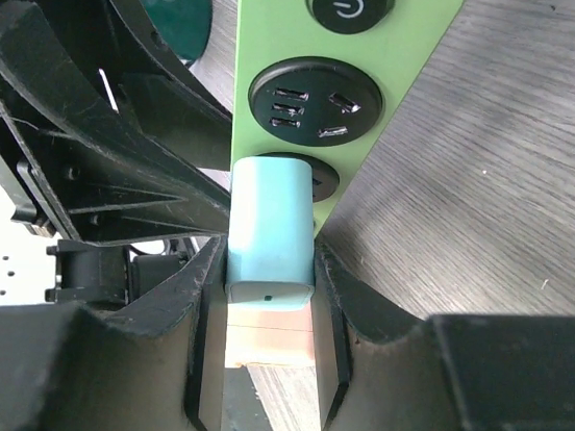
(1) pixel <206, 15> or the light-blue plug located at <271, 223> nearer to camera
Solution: The nearer one is the light-blue plug located at <271, 223>.
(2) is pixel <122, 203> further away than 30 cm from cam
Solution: no
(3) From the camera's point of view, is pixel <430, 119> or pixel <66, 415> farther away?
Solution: I'd go with pixel <430, 119>.
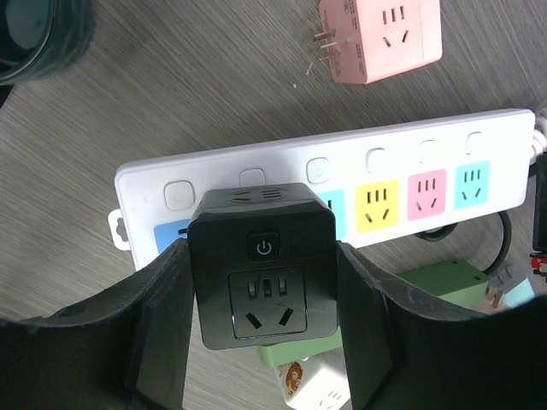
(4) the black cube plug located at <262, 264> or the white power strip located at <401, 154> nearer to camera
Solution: The nearer one is the black cube plug.
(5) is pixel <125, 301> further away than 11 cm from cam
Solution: no
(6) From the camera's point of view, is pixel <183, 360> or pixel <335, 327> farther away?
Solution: I'd go with pixel <335, 327>.
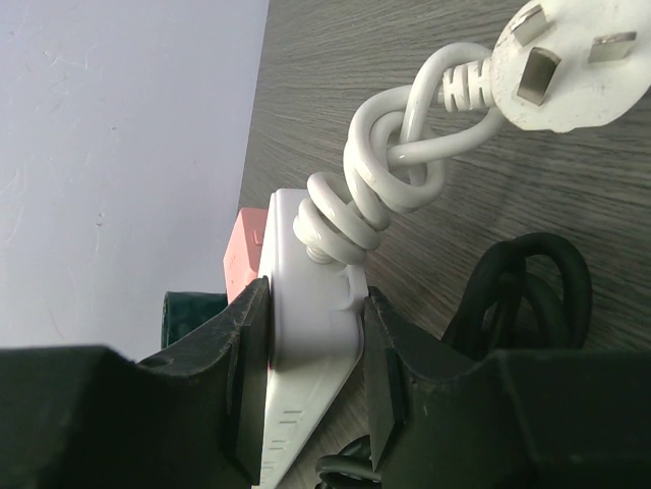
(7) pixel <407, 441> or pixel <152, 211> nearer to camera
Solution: The nearer one is pixel <407, 441>.
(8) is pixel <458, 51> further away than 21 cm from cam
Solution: no
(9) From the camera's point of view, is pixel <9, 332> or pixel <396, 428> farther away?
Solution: I'd go with pixel <9, 332>.
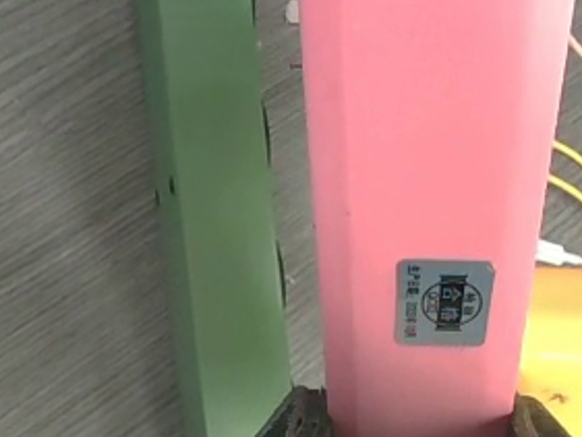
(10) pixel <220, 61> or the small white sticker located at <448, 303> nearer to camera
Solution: The nearer one is the small white sticker located at <448, 303>.
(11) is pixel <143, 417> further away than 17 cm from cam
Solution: yes
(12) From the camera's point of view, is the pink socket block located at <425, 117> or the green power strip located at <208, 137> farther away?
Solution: I'd go with the green power strip.
